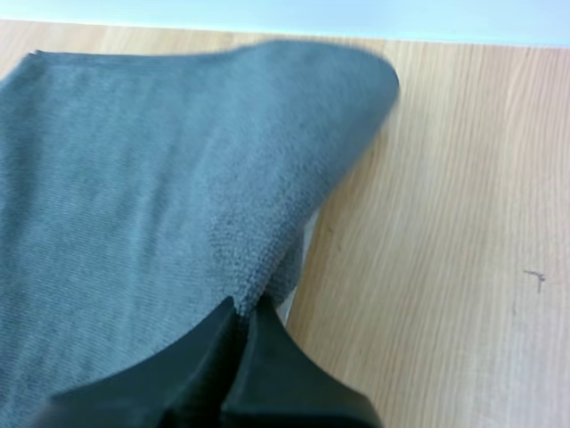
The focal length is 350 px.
Between the surface at x=545, y=334 and the surface at x=412, y=60, the lens is nearest to the surface at x=545, y=334.
The surface at x=116, y=25 sits deeper in the scene than the surface at x=549, y=383, by 166 millimetres.
Straight-line distance, the surface at x=176, y=58 to the surface at x=412, y=60: 188 millimetres.
